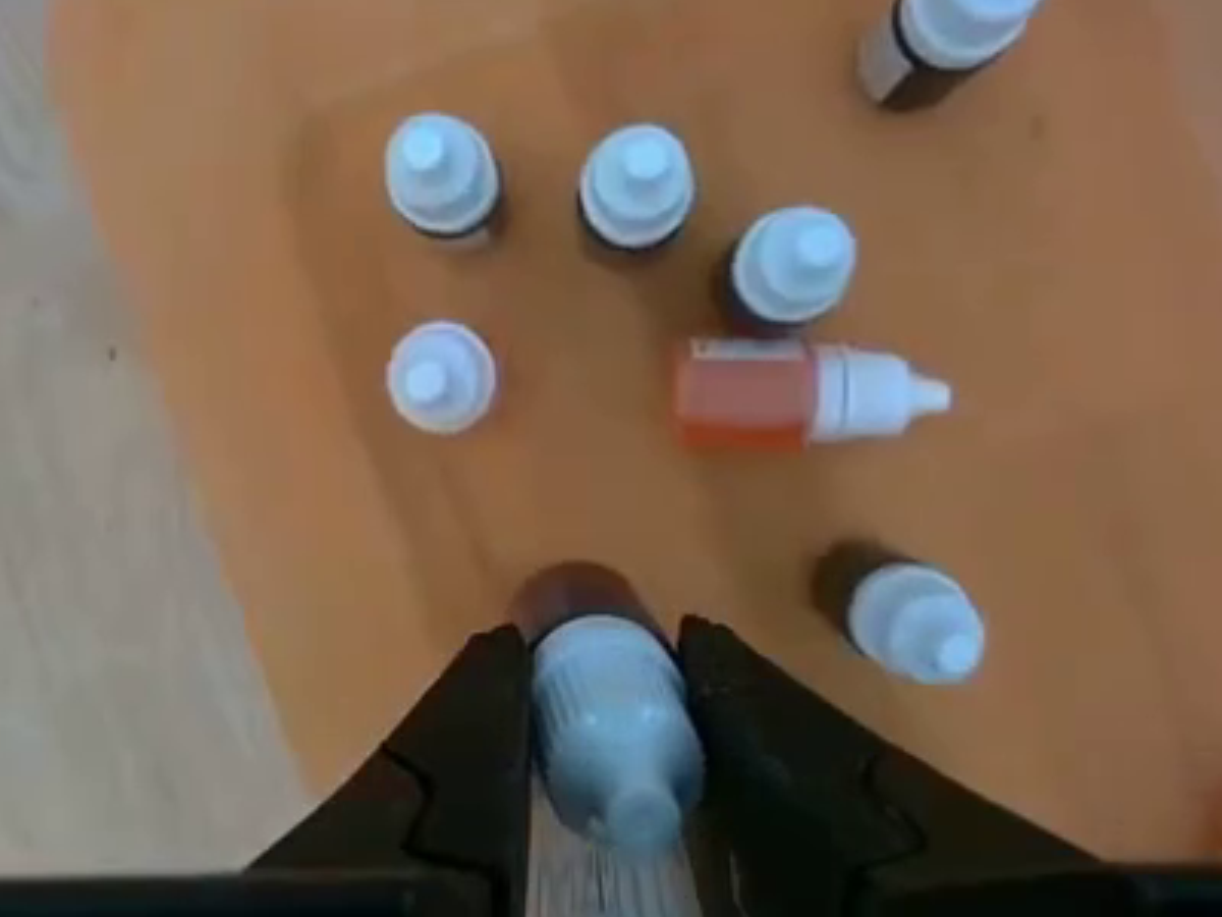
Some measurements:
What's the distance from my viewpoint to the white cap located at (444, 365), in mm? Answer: 155 millimetres
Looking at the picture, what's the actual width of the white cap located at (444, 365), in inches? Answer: 0.7 inches
